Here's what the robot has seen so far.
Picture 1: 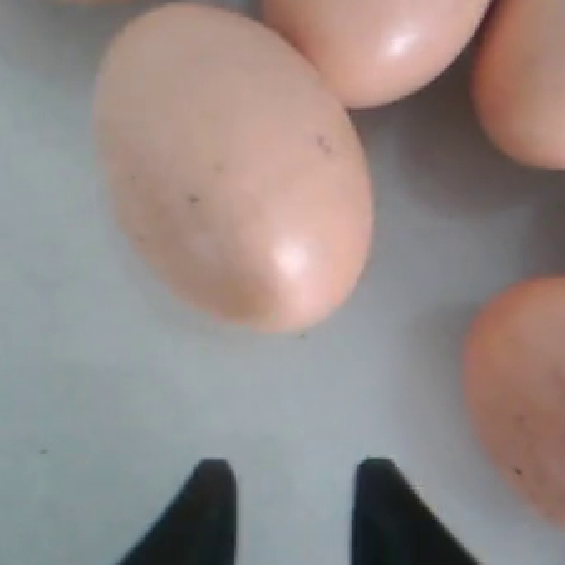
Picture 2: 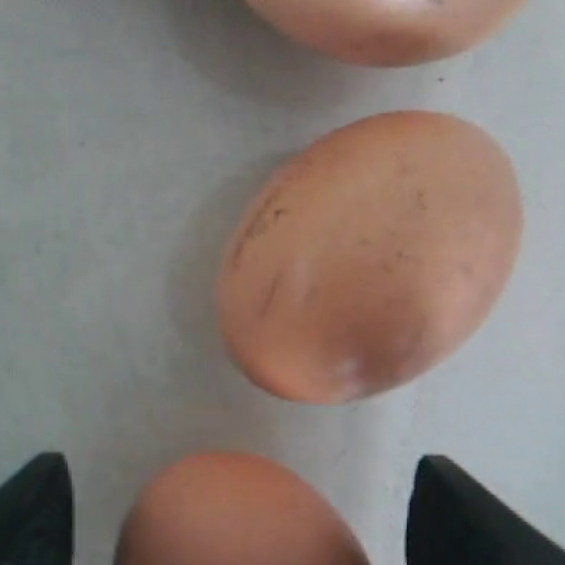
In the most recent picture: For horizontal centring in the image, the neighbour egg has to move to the left.
